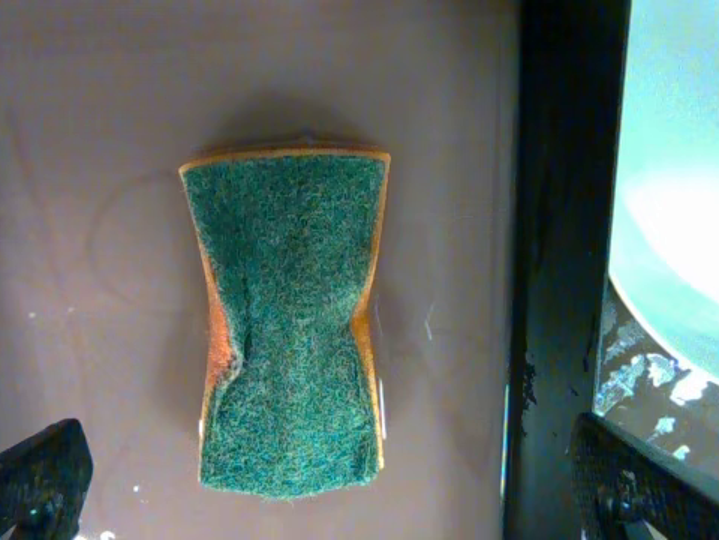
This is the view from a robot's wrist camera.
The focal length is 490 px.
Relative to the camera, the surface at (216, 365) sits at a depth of 13 cm.
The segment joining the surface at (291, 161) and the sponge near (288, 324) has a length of 4 cm.
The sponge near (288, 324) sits 13 cm from the camera.
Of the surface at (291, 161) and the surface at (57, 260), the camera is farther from the surface at (57, 260).
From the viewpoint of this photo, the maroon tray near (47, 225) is 14 cm away.
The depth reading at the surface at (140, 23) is 13 cm.
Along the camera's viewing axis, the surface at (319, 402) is 13 cm out.
